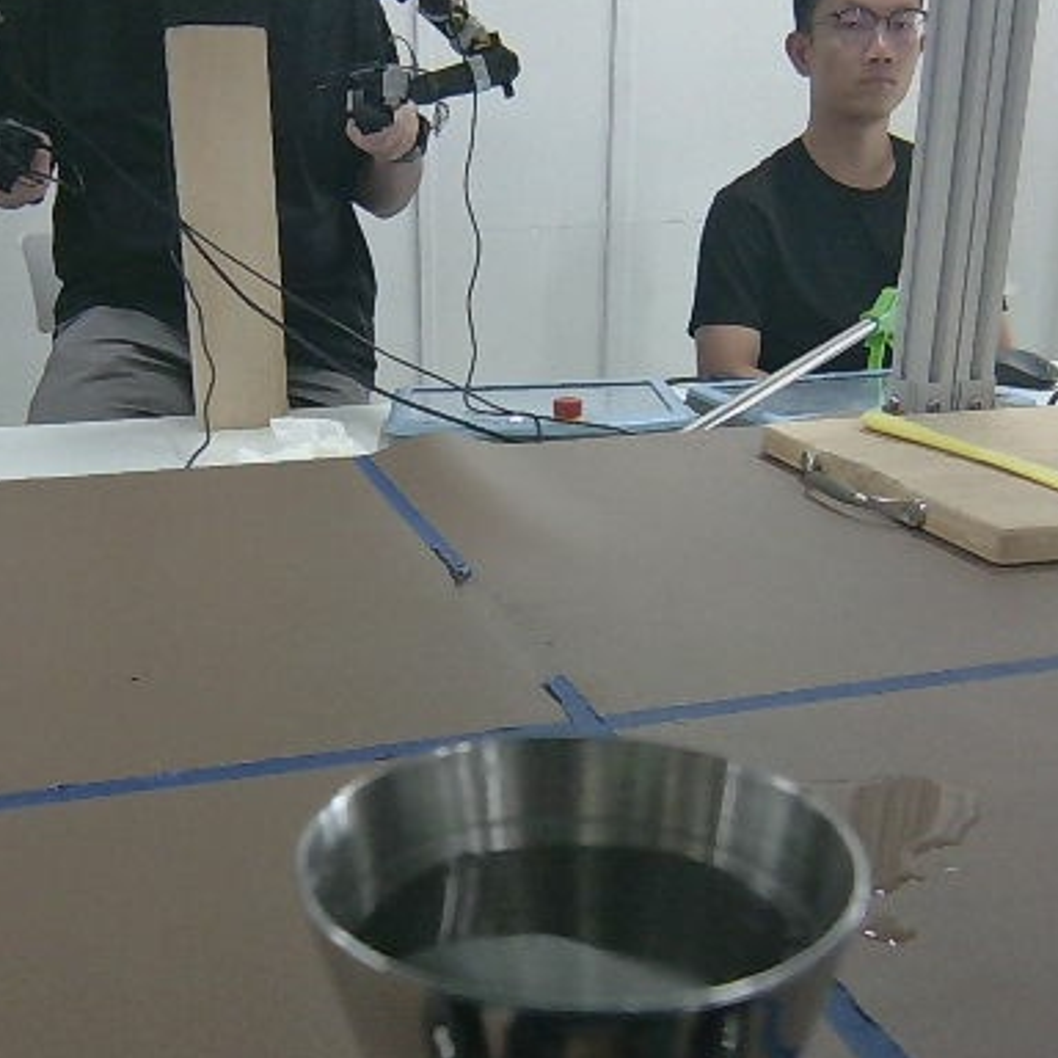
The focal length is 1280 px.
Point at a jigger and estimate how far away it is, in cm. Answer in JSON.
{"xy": [582, 938], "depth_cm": 19.6}
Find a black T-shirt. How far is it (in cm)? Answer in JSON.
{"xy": [803, 249], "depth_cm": 190.5}
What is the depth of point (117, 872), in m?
0.341
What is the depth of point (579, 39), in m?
2.620
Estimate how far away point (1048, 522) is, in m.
0.575
